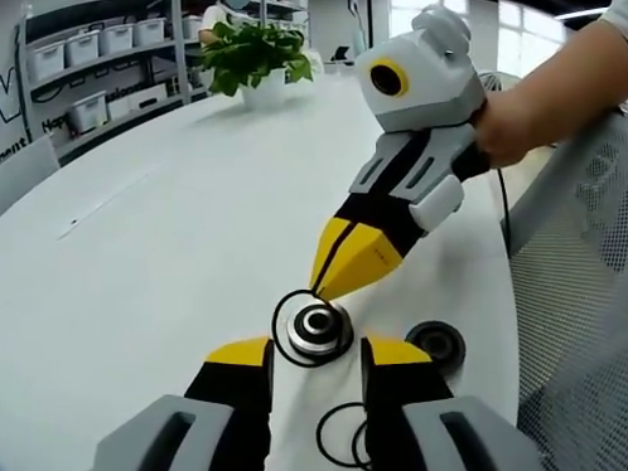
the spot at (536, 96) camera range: 136mm
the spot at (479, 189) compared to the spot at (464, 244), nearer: the spot at (464, 244)
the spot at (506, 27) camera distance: 2709mm
